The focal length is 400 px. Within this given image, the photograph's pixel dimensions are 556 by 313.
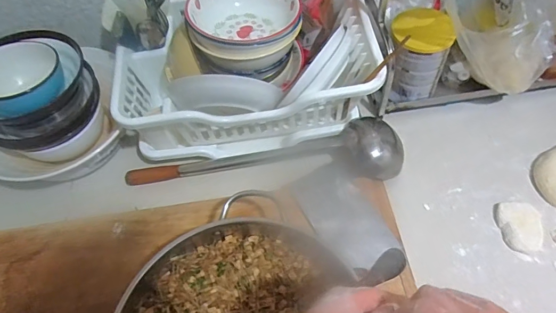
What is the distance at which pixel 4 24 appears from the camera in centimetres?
76.9

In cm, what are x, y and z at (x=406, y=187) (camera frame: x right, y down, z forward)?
(22.0, 5.3, 68.2)

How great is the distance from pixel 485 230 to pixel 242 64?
0.47 m

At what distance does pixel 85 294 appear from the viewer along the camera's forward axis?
0.61 metres

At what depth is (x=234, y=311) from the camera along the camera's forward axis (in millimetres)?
505

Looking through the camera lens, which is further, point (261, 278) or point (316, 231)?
point (316, 231)

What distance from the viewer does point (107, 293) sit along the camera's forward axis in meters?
0.61

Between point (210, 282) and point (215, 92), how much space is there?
0.997ft

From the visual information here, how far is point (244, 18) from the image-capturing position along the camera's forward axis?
2.257ft

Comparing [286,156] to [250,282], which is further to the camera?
[286,156]

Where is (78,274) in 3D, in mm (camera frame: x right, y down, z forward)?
(-313, 186, 626)

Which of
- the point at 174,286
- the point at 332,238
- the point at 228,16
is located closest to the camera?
the point at 174,286

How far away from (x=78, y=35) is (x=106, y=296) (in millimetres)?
510

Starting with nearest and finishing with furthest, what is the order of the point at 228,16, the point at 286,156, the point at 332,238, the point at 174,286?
the point at 174,286
the point at 332,238
the point at 228,16
the point at 286,156

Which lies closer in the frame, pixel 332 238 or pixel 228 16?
pixel 332 238

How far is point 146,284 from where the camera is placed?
1.811ft

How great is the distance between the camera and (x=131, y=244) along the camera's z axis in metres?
0.66

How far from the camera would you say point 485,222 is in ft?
2.07

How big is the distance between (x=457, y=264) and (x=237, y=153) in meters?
0.42

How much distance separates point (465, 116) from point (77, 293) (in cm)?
74.2

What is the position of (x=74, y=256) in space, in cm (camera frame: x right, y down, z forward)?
(-32.8, 16.1, 64.4)

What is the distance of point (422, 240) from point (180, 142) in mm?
455

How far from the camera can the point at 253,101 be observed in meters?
0.66
